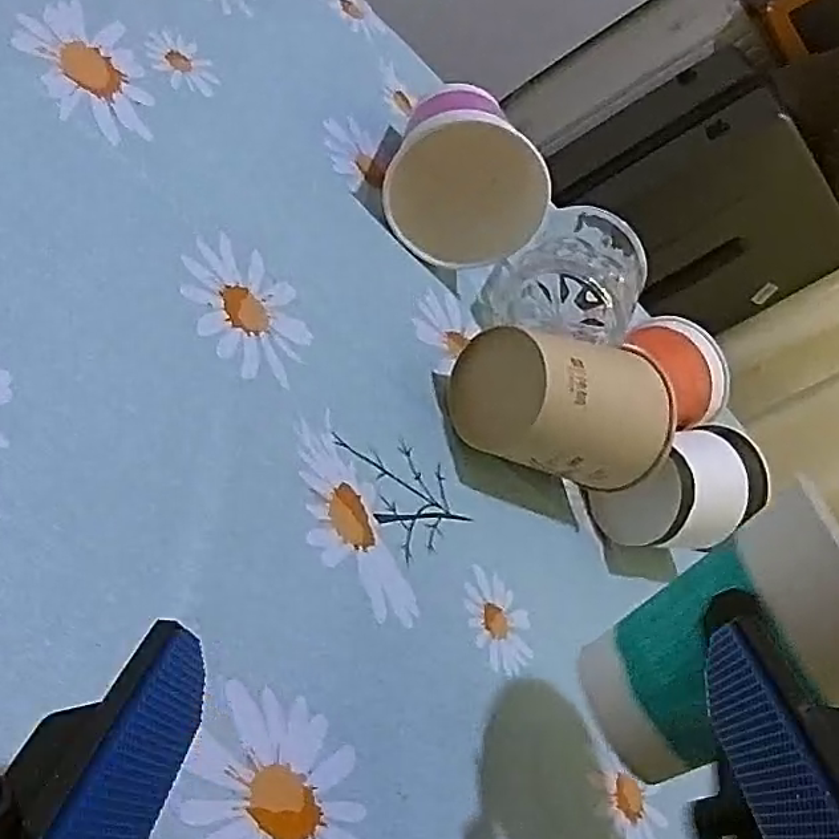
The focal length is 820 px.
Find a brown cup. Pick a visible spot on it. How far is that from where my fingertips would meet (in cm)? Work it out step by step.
Where the fingertips would meet: at (459, 634), depth ≈ 13.1 cm
Brown cup: at (556, 404), depth ≈ 31.0 cm
Forward = object depth - fingertip depth = 31.0 - 13.1 = 17.9 cm
Right of the fingertips ≈ 3.7 cm
Down from the fingertips ≈ -4.1 cm
Distance = sqrt(forward^2 + right^2 + down^2) = sqrt(17.9^2 + 3.7^2 + (-4.1)^2) = 18.7 cm
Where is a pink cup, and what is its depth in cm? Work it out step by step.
Position in the image: (467, 189)
Opposite edges: (397, 236), (519, 132)
Size in the image = sqrt((519 - 397)^2 + (236 - 132)^2) = 160 px
True size ≈ 7.3 cm
Distance = focal length * true size / size in the image = 820 * 7.3 / 160 = 37.4 cm
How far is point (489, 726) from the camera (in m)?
0.265
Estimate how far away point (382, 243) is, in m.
0.359
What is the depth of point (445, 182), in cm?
35.6
